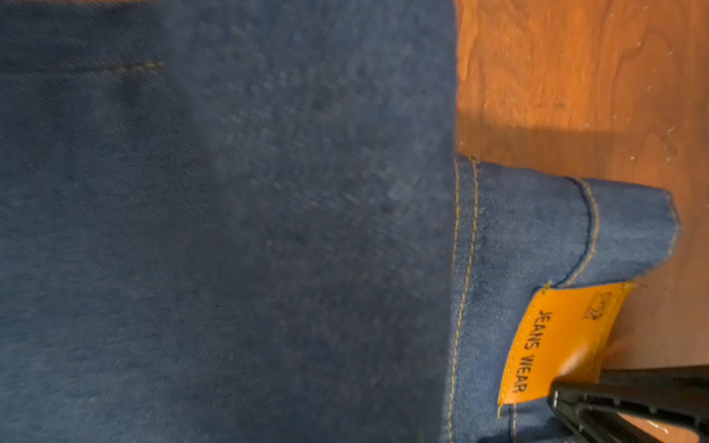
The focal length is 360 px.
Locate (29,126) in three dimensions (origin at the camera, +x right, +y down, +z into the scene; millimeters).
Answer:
(-104, -28, 132)

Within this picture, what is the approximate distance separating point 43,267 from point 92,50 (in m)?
0.070

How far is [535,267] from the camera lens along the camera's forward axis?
0.142 metres

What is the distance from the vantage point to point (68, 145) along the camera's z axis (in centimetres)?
13.2

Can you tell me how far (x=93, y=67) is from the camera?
0.136 m

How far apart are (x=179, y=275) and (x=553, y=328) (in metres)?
0.157

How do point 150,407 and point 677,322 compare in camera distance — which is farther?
point 677,322

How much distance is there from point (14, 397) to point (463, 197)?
0.551ft

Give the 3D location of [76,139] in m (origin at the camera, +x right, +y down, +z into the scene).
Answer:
(-0.091, -0.025, 0.132)

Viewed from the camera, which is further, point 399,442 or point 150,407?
point 150,407

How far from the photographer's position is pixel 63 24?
0.453 ft

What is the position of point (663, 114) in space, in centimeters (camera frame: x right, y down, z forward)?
(16.2, -5.2, 17.4)

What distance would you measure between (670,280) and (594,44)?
12.9cm

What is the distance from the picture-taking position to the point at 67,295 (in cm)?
13.0

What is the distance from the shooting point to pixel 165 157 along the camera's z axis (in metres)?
0.134

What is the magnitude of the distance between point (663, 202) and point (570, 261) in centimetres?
5.2

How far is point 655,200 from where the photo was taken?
14.5 centimetres

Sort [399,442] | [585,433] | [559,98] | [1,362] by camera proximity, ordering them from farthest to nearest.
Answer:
1. [559,98]
2. [585,433]
3. [1,362]
4. [399,442]

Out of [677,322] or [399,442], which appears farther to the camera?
[677,322]

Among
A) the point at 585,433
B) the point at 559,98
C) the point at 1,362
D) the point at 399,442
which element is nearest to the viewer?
the point at 399,442

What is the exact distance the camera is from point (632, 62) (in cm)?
17.1

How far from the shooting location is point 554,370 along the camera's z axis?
15.8 cm

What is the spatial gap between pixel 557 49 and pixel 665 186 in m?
0.093
